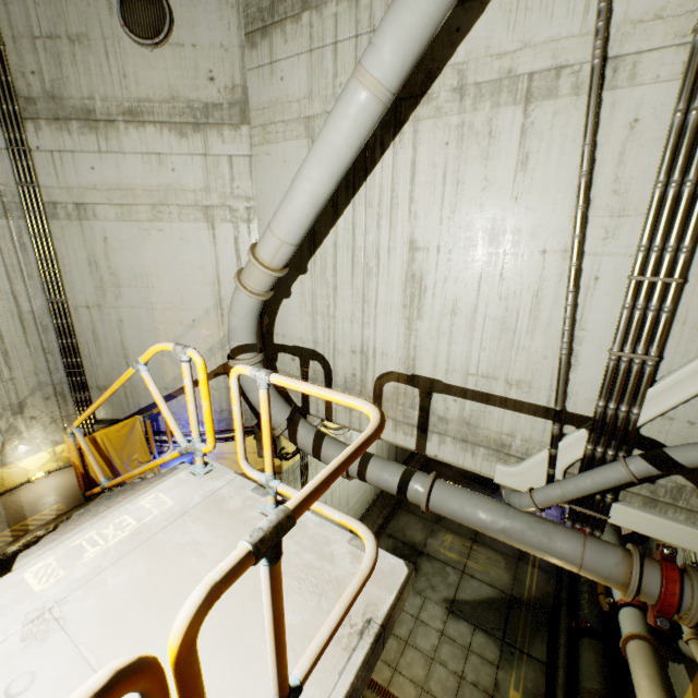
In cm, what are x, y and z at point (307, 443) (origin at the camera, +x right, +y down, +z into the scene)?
(-77, 172, 636)

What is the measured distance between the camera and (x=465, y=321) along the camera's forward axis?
16.1ft

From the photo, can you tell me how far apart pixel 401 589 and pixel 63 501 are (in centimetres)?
697

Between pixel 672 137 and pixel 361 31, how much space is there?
3881 millimetres

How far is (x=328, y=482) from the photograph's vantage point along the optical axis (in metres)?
1.53

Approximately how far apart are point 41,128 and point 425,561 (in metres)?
14.9

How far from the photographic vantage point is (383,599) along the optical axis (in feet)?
7.74

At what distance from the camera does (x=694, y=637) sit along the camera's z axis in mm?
4875

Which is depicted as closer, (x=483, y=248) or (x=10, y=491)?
(x=483, y=248)

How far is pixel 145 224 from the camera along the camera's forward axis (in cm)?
638

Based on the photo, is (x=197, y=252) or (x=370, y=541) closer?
(x=370, y=541)

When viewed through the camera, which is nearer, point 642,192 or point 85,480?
point 642,192

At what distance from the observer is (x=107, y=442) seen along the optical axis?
6250 millimetres

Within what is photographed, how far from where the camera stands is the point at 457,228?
183 inches

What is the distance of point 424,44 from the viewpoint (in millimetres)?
3381

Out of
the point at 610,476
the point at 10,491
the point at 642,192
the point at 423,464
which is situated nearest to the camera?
the point at 642,192

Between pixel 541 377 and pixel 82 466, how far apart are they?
23.6 ft

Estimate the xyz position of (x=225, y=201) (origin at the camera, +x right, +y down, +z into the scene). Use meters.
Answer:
(-2.24, -2.68, 6.33)

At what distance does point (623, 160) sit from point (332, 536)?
463 centimetres

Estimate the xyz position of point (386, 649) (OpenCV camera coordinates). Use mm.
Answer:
(1024, 8179, 9500)

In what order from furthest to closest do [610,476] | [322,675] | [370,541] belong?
[610,476] > [370,541] > [322,675]

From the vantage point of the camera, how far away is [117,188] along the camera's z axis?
20.3ft

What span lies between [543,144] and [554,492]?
422 cm
